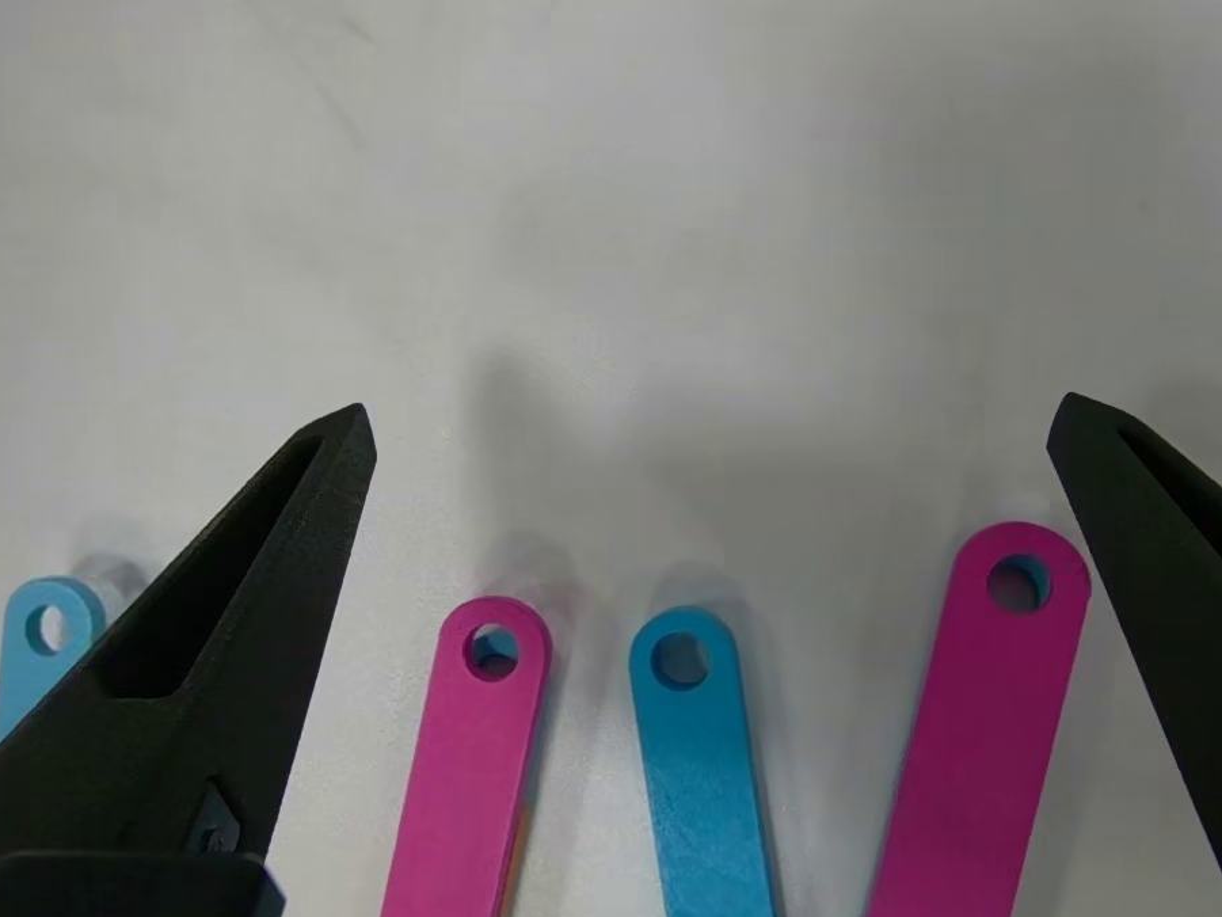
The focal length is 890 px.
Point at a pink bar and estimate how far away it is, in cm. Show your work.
Pixel: (1001, 650)
Edges: (915, 719), (1050, 752)
Size in pixels = sqrt((1050 - 915)**2 + (752 - 719)**2) = 139 px
Real size ~ 2.1 cm
Depth = focal length * real size / size in pixels = 890 * 2.1 / 139 = 13.4 cm
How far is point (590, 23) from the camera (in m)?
0.160
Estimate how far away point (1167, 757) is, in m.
0.138
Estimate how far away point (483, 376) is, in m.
0.162
